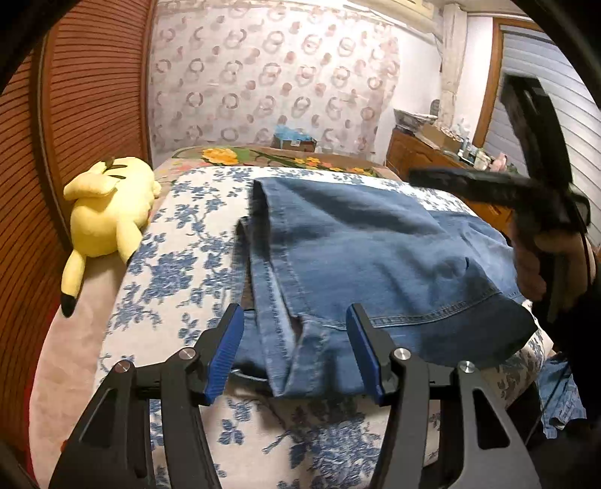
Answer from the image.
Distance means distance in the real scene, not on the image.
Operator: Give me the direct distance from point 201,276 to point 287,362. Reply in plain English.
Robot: Around 122 mm.
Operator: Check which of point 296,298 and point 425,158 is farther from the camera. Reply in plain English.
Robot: It would be point 425,158.
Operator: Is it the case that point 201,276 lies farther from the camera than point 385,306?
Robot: yep
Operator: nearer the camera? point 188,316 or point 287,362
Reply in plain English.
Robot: It's point 287,362.
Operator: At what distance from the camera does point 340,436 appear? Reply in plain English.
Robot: The camera is 114 mm from point 340,436.
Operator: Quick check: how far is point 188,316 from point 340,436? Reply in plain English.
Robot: approx 144 mm
